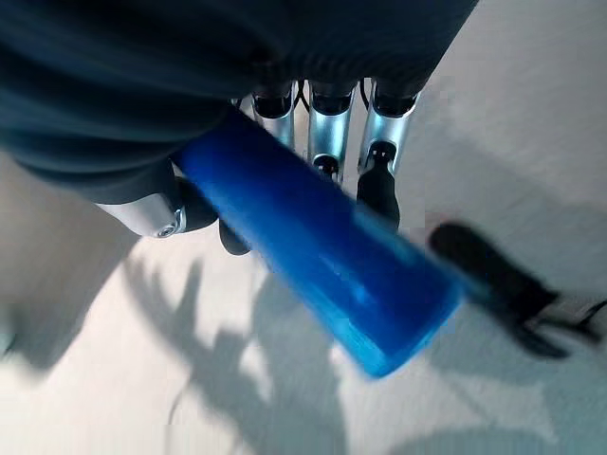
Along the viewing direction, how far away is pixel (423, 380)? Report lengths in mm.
496 millimeters.
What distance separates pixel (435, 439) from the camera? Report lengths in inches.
18.8 inches or so.
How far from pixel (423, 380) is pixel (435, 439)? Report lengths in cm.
Best guess: 8.8 centimeters.
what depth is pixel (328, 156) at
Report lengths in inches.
About 6.5 inches.
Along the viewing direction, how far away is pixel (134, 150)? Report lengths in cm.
Roughly 6.4 centimeters.
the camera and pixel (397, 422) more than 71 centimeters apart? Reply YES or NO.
NO
